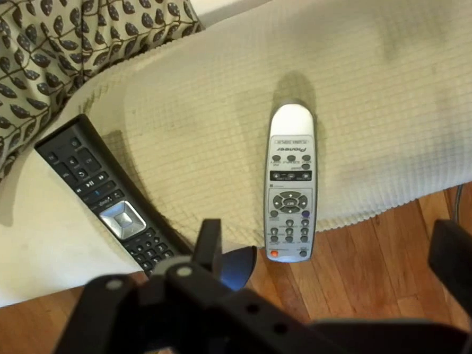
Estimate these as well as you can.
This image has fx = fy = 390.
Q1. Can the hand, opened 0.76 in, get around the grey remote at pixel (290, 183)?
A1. No.

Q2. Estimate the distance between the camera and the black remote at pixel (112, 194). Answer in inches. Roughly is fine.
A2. It's about 13 in away.

